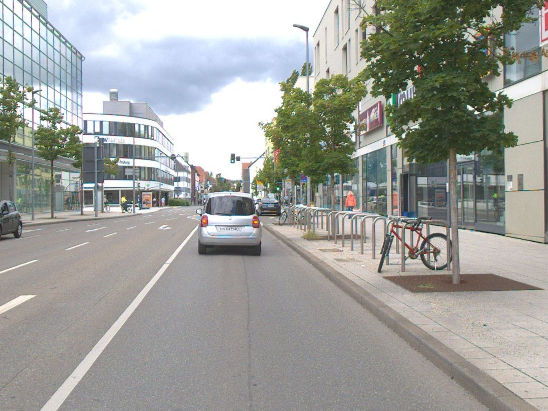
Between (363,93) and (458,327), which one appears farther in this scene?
(363,93)

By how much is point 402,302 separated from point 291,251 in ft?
33.4

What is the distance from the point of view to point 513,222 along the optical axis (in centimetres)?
2053

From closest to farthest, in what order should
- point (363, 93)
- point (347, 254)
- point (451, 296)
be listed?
point (451, 296) < point (347, 254) < point (363, 93)

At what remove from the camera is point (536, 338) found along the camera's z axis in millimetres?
7075

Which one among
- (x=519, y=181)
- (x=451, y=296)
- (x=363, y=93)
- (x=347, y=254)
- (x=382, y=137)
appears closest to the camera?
(x=451, y=296)

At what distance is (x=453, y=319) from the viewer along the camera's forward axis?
8224mm

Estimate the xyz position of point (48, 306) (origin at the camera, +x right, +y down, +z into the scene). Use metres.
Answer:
(-3.14, 1.34, 9.42)

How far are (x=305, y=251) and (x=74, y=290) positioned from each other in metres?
8.11

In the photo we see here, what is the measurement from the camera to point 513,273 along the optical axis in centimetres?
1234

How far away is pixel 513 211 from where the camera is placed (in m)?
20.5

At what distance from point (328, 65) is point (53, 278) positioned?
47.2 metres

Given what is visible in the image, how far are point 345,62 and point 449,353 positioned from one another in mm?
45516

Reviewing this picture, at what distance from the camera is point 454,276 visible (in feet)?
39.0

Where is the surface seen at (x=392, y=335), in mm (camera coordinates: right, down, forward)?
(1338, 1410, 7912)

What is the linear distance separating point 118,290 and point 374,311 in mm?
4235

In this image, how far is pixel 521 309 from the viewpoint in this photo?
8833mm

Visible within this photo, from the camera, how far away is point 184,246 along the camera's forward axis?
68.5 feet

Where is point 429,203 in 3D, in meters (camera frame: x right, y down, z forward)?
(6.49, -0.08, 29.13)

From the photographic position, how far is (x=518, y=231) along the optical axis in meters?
20.2

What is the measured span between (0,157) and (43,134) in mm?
4150

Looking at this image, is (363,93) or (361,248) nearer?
(361,248)

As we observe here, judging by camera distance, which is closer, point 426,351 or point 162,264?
point 426,351
